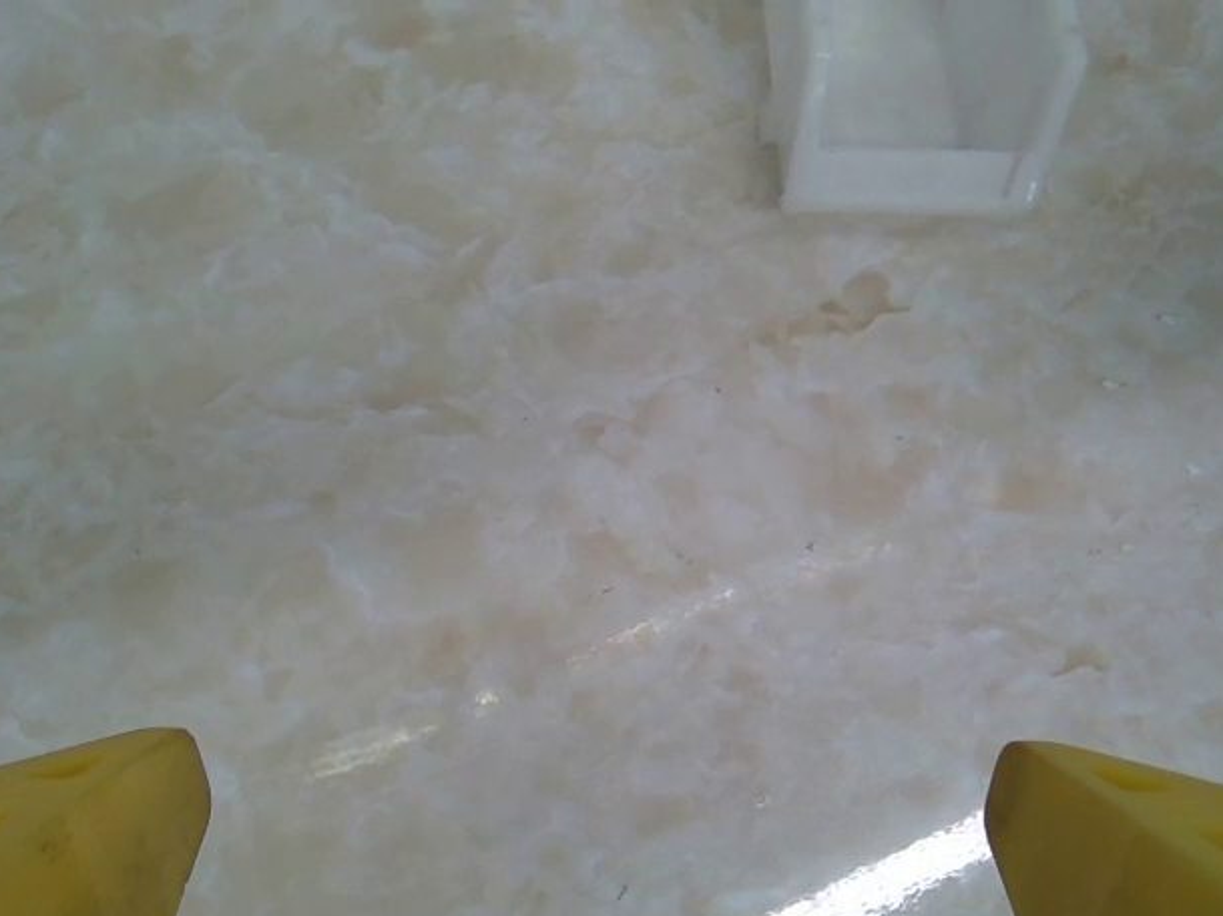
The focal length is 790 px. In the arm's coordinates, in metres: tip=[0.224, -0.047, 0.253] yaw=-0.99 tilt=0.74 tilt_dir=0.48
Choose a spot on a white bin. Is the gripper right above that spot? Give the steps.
White bin: pixel (910, 105)
Going straight down, the gripper lands at: (543, 732)
Gap right in the image ≈ 0.185 m
Gap up in the image ≈ 0.317 m
Image right, in the arm's axes = (cos(yaw), sin(yaw)) = (cos(-0.99), sin(-0.99)) = (0.549, -0.836)
Image up, in the arm's axes = (-sin(yaw), cos(yaw)) = (0.836, 0.549)
Move = gap right × image right + gap up × image up = 0.185 × (0.549, -0.836) + 0.317 × (0.836, 0.549) = (0.367, 0.019) m
New position = tip + move = (0.224, -0.047) + (0.367, 0.019) = (0.591, -0.028) m
Distance to move = √(0.367² + 0.019²) = 0.367 m
Lined up (within 0.02 m)? 0.367 ≥ 0.02, so no
